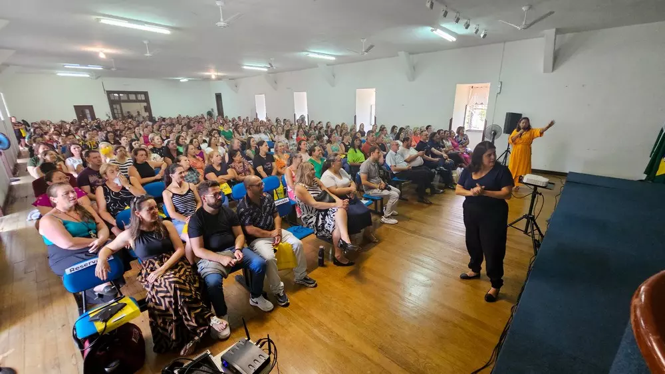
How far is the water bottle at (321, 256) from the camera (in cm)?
315.6
